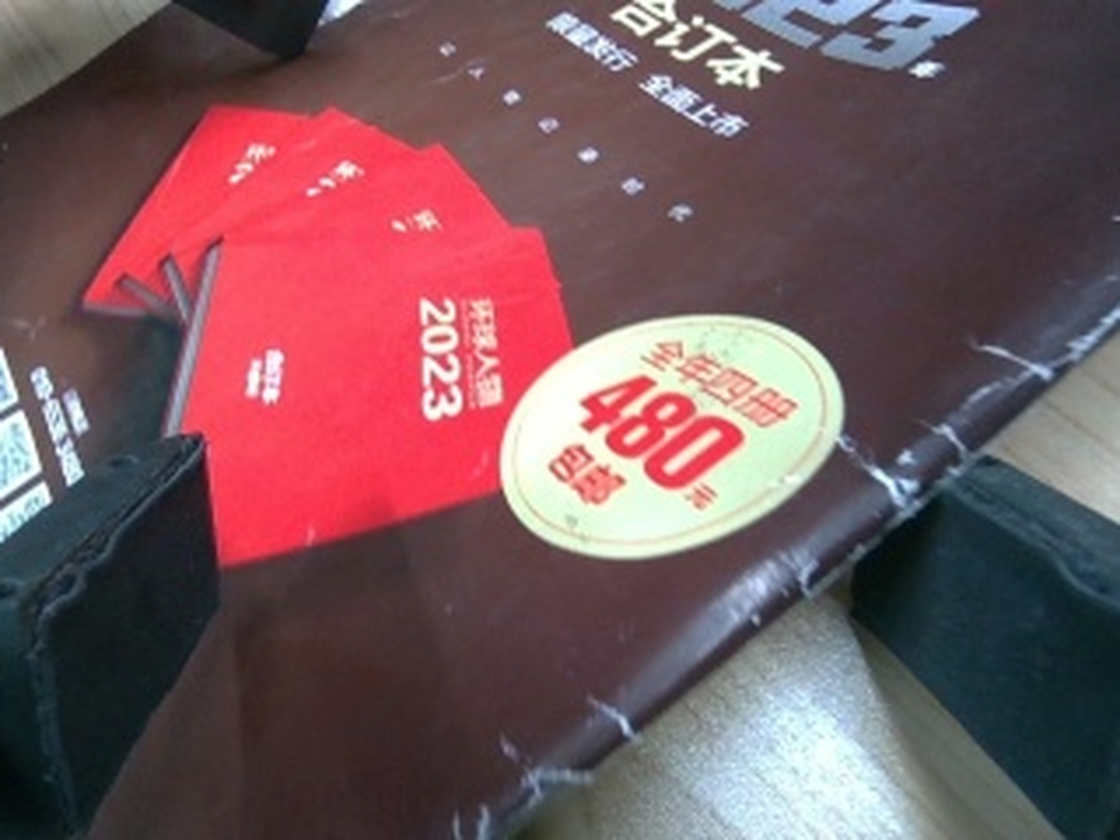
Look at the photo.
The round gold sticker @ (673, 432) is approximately 42 mm in width.
